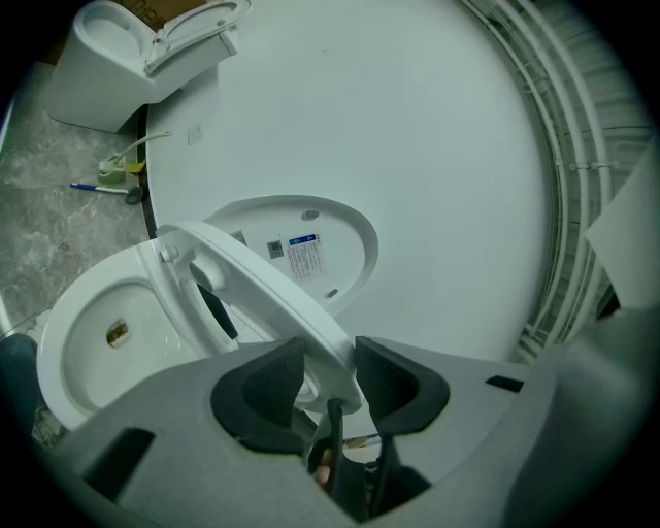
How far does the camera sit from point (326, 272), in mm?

Looking through the camera, point (326, 272) is about 517 mm away.

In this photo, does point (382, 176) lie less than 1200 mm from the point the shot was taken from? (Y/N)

Y

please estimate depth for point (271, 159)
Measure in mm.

From where the picture was taken, point (271, 159) is about 421 mm away.

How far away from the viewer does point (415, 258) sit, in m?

The camera sees point (415, 258) at a depth of 0.562 m.

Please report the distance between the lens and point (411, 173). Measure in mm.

The camera sees point (411, 173) at a depth of 479 mm.

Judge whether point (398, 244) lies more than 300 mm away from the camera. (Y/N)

Y

